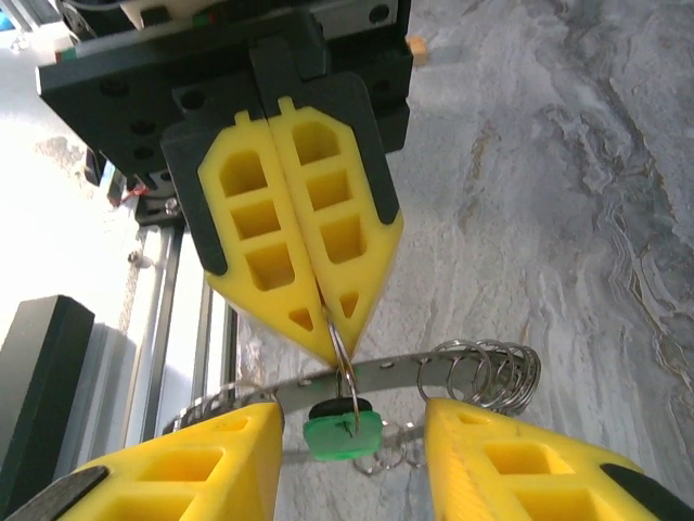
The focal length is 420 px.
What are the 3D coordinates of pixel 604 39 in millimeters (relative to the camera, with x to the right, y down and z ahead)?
(250, -216, 410)

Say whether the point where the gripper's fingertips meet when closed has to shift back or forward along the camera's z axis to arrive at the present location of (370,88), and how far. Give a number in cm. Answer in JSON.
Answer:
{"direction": "forward", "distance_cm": 4.7}

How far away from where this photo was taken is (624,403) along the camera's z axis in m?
0.23

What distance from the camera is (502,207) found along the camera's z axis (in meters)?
0.31

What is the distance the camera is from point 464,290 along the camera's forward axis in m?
0.28

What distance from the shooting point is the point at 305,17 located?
0.360ft

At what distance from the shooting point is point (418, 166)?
346mm

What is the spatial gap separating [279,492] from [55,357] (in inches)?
6.14

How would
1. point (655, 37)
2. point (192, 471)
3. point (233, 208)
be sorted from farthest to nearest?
point (655, 37)
point (233, 208)
point (192, 471)

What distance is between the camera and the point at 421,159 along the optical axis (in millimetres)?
351

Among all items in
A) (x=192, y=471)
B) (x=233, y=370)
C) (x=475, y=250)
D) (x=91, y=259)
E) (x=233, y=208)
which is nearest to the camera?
(x=192, y=471)

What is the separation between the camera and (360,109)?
10.6cm

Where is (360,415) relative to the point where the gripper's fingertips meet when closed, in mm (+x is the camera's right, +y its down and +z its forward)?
(2, 2, 9)

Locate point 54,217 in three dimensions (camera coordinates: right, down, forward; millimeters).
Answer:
(-256, -38, 365)

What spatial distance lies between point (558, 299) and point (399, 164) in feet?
0.53

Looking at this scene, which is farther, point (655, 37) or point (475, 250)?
point (655, 37)

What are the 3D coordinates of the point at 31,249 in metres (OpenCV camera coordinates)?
(-0.263, -0.010, 0.348)

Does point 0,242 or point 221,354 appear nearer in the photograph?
point 221,354

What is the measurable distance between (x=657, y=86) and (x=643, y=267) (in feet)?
0.64

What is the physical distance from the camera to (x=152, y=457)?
0.07 metres

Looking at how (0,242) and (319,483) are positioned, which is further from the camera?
(0,242)

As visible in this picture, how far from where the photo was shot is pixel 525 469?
2.85 inches

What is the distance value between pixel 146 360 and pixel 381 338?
15.6 centimetres

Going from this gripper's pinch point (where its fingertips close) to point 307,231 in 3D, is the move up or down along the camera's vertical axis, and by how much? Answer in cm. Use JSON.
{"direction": "up", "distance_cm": 4.3}

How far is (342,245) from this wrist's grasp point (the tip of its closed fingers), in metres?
0.04

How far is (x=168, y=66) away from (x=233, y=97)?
1.8 cm

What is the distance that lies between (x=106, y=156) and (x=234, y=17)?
2.17 inches
